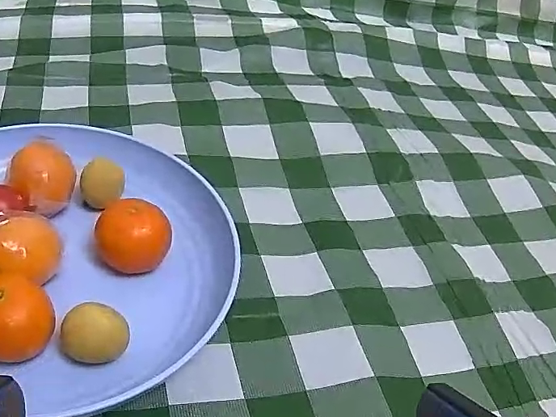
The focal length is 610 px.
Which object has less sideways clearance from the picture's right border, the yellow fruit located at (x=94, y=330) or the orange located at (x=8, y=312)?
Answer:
The yellow fruit.
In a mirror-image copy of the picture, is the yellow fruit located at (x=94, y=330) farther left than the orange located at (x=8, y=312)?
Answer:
Yes.
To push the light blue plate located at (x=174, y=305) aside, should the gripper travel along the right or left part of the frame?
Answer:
Left.
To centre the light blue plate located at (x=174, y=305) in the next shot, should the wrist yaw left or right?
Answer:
Left.
